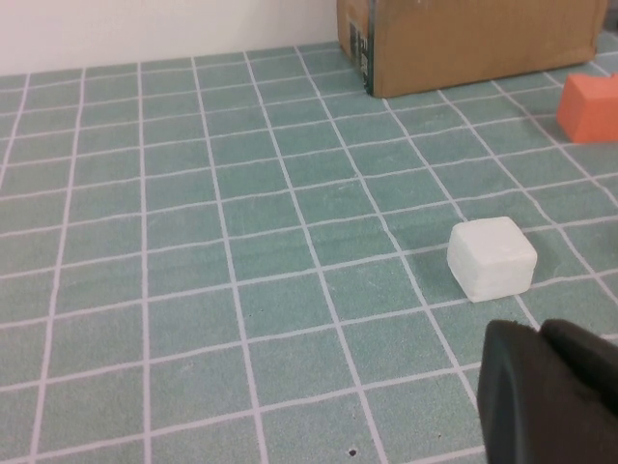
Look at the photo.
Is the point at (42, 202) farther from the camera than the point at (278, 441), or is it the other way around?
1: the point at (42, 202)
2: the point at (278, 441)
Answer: 1
